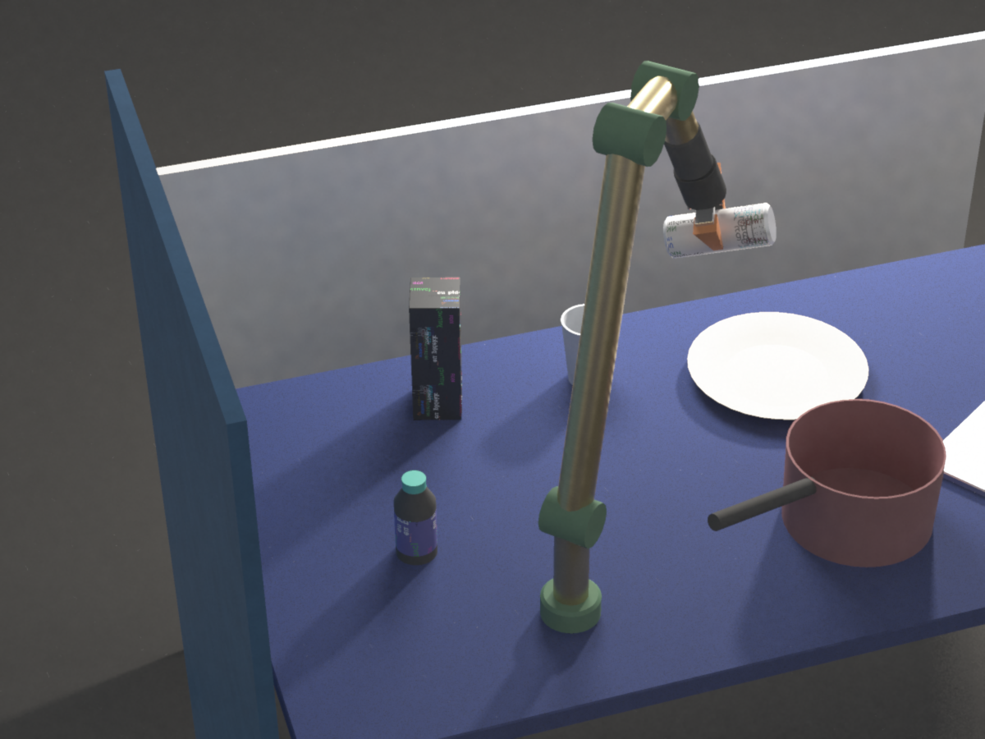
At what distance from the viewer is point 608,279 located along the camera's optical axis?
2239 millimetres

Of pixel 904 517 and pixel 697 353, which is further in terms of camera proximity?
pixel 697 353

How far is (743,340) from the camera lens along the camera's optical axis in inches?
114.95

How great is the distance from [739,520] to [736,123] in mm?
912

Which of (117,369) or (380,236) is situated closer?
(380,236)

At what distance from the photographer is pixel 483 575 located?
2537mm

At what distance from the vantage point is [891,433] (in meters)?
2.644

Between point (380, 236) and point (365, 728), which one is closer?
point (365, 728)

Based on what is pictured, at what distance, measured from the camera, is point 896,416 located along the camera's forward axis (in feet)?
8.613

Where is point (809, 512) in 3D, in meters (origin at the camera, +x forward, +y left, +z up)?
(2.532, -0.396, -0.179)

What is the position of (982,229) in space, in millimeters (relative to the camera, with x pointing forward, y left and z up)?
(4466, -1081, 308)

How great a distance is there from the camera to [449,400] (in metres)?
2.768

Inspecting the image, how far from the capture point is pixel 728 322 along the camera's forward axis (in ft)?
9.622

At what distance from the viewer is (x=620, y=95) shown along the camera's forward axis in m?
3.052

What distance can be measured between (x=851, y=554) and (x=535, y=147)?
855 millimetres

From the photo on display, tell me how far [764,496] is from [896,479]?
30.0cm

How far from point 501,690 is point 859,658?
119.9 centimetres
